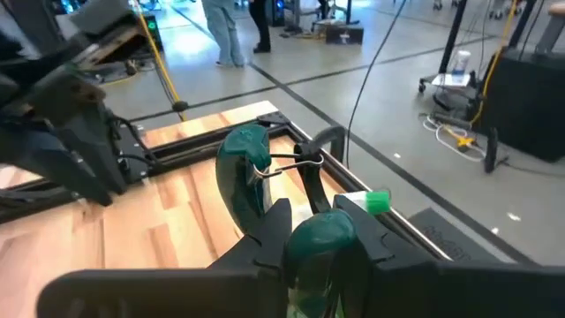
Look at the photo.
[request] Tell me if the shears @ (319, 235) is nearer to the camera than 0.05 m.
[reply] No.
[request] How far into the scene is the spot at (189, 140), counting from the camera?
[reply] 0.63 m.
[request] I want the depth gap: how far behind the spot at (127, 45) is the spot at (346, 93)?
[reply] 2.66 m.
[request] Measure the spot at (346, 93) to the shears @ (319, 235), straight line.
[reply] 2.95 m.
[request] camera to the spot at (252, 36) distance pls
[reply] 4.59 m.
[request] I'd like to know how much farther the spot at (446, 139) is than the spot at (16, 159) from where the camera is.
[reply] 1.98 m.
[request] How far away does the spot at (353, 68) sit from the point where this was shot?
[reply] 3.42 m.
